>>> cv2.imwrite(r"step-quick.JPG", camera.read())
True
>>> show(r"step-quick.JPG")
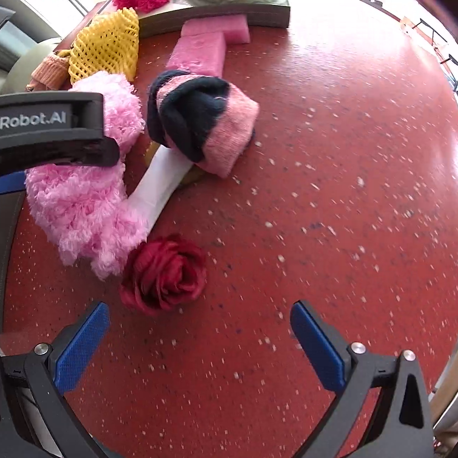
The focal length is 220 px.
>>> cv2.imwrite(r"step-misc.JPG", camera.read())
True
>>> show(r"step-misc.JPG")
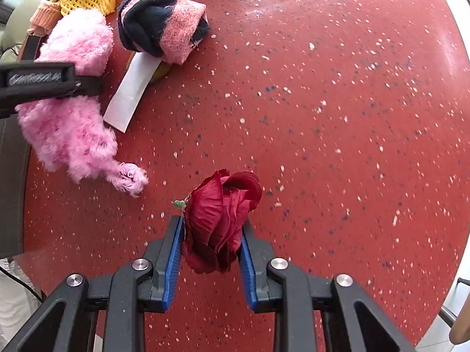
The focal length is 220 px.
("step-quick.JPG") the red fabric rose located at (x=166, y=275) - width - 5 cm
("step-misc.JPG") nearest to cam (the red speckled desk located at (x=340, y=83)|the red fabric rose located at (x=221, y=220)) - the red fabric rose
